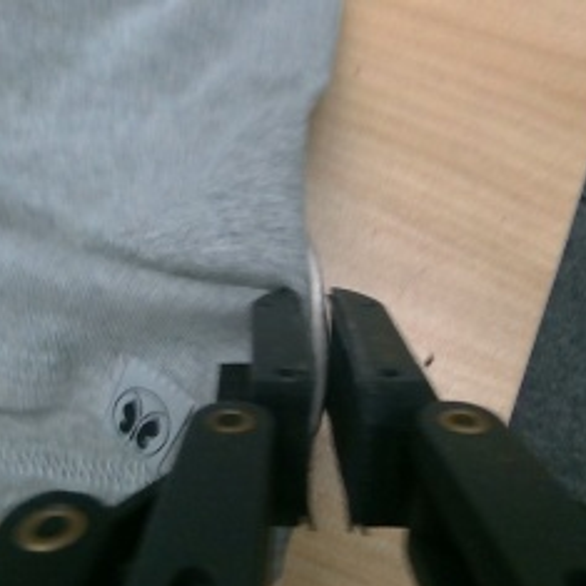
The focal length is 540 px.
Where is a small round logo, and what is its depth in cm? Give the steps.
Location: (140, 420)
Edges: (119, 396), (165, 442)
Span in pixels = sqrt((165 - 119)^2 + (442 - 396)^2) = 65 px
Physical span ≈ 1.5 cm
Depth = focal length * physical span / span in pixels = 540 * 1.5 / 65 = 12.5 cm
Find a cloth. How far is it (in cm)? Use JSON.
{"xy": [23, 230], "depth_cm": 13.9}
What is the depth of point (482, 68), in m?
0.166
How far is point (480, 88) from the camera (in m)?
0.165
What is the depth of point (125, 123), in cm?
15.1
